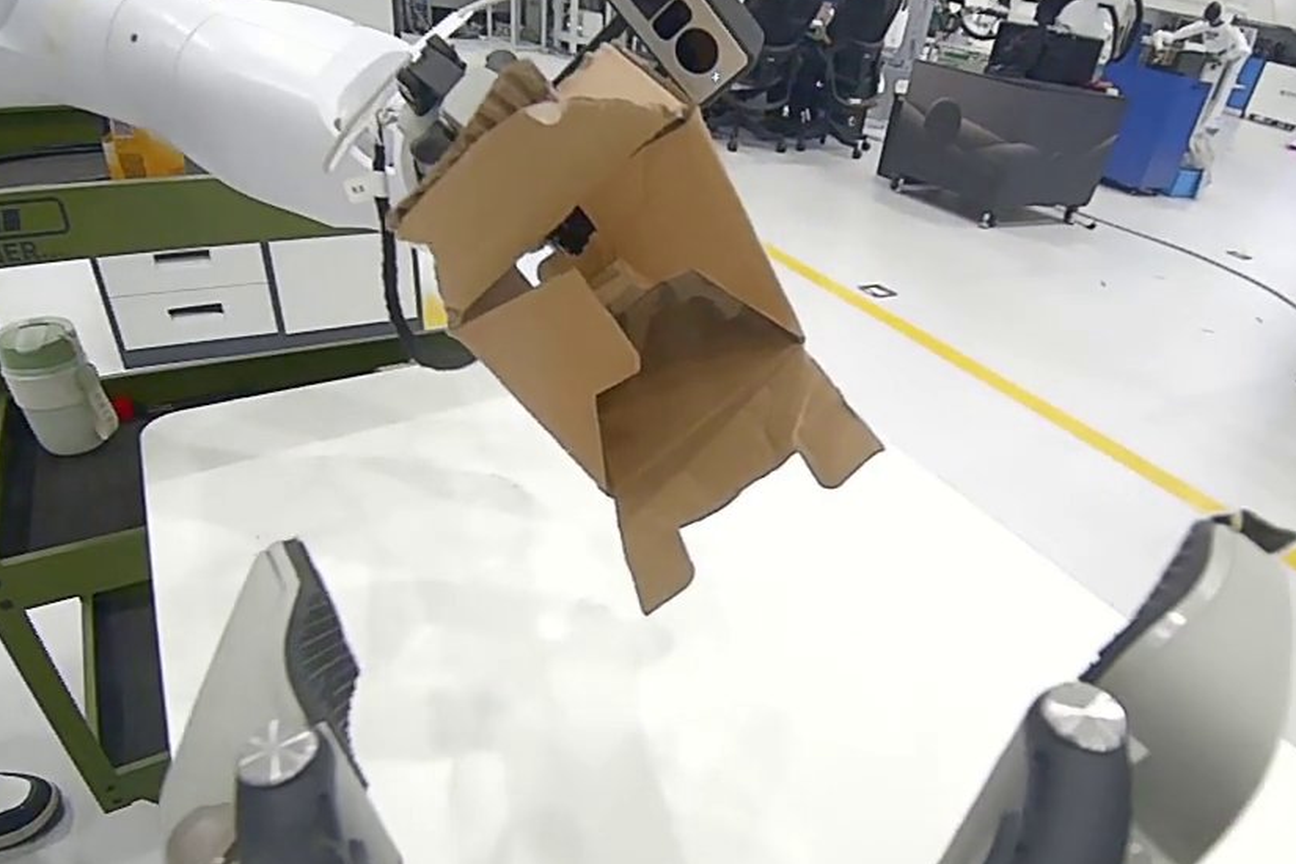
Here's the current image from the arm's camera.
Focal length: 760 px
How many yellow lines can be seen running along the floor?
There is one yellow line on the floor.
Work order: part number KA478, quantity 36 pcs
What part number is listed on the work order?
Part number KA478
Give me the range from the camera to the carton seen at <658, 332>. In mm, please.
250
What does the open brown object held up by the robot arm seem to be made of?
It seems to be made of cardboard.
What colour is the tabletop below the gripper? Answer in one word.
White
